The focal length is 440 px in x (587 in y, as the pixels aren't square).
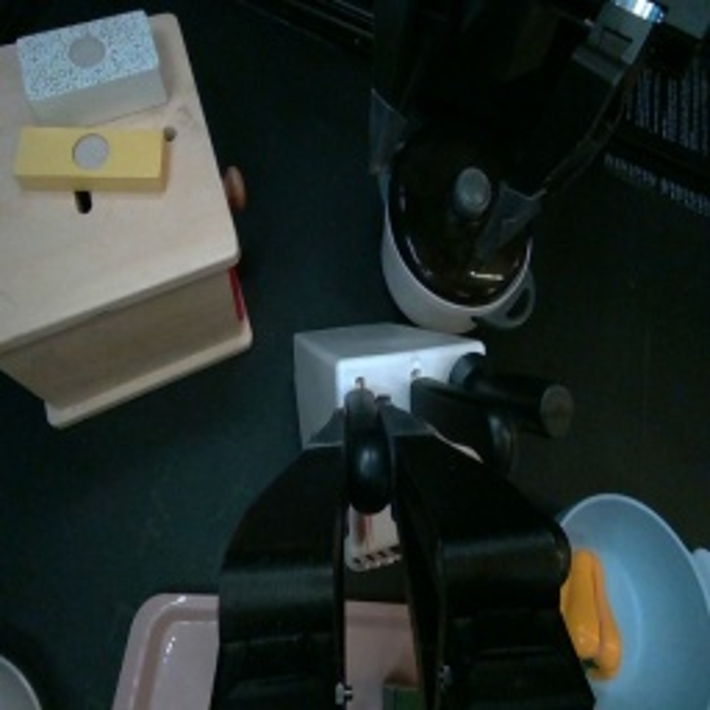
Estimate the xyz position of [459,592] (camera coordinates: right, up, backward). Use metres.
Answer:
(0.017, -0.029, -0.072)

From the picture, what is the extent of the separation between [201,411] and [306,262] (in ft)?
0.418

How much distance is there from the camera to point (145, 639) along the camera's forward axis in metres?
0.272

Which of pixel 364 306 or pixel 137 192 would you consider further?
pixel 364 306

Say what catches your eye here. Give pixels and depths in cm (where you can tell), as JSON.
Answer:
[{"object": "wooden box", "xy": [112, 223], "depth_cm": 24.2}, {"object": "white knife block", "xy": [386, 373]}, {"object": "black pot", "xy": [470, 223]}]

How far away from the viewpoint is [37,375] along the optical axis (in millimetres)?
260

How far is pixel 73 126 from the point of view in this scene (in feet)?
0.821

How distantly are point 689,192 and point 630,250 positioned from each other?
98 millimetres

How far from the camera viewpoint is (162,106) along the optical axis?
264 millimetres

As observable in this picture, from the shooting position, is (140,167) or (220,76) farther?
(220,76)

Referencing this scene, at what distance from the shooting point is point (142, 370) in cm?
31.4

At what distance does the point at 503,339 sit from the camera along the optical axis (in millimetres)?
378

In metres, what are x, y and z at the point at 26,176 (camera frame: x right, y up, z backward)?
(-0.179, 0.074, -0.234)

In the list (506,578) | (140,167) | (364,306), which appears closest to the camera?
(506,578)

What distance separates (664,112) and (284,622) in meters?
0.579

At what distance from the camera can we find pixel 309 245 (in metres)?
0.379

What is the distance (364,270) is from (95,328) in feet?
0.687

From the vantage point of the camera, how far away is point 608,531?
0.323 metres
